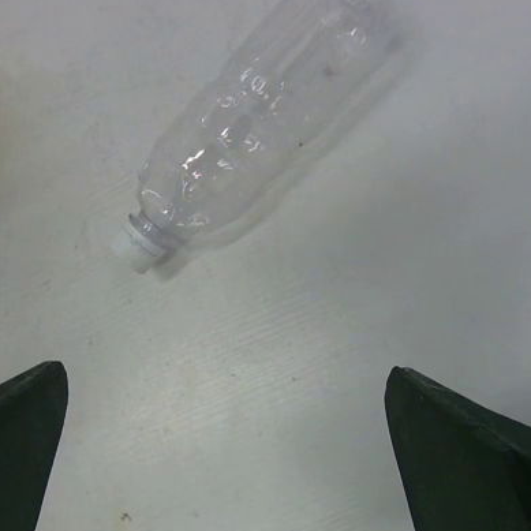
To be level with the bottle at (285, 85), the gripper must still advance 8.9 inches.
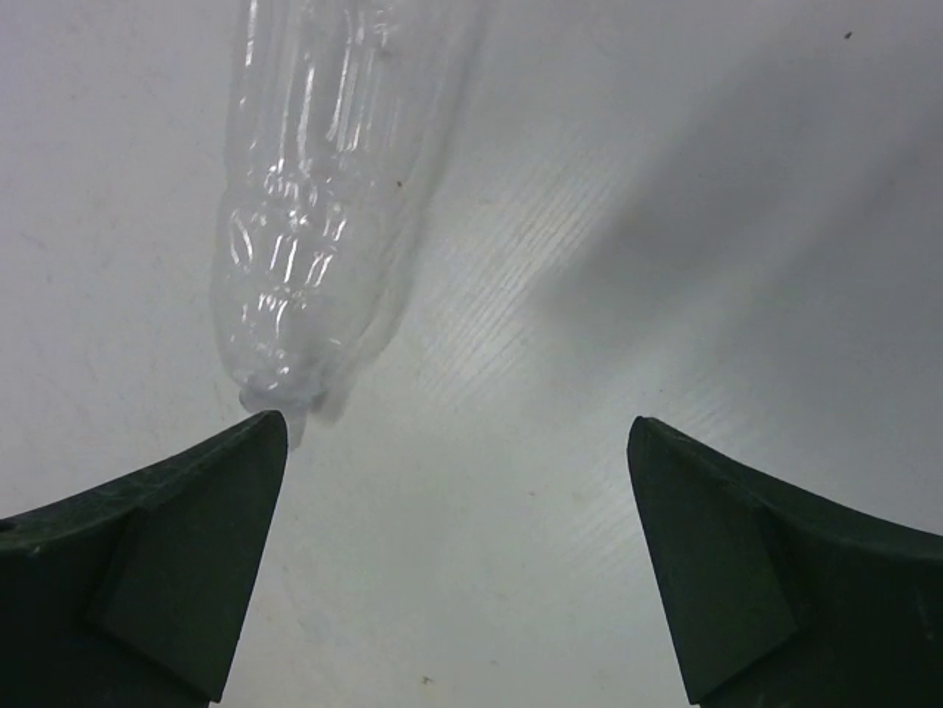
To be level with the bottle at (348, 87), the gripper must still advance 6.3 inches.
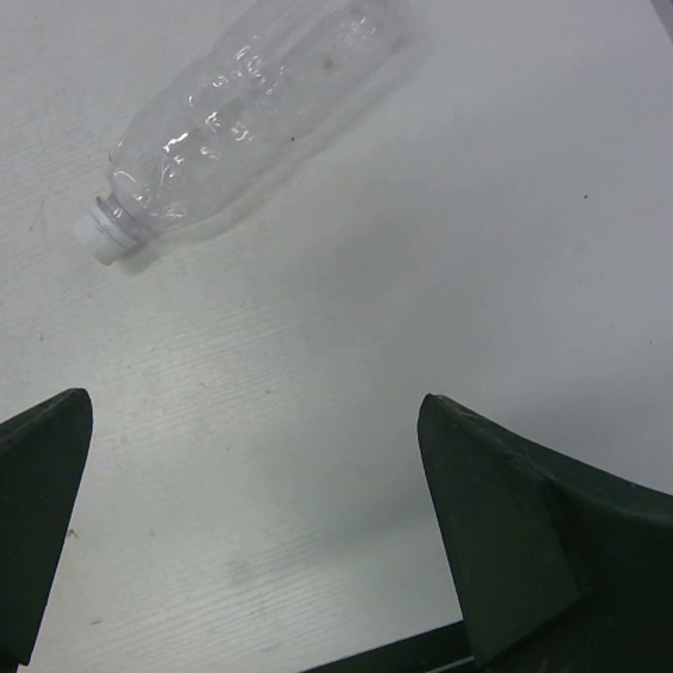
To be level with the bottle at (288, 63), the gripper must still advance 8.8 inches.
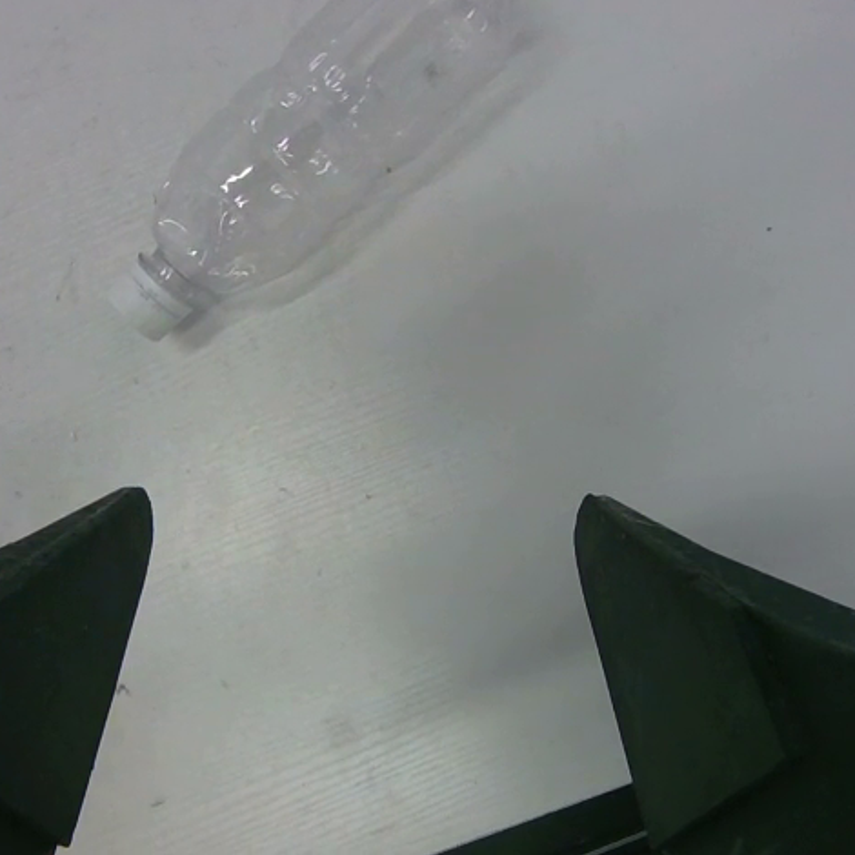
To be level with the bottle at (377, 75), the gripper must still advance 9.3 inches.
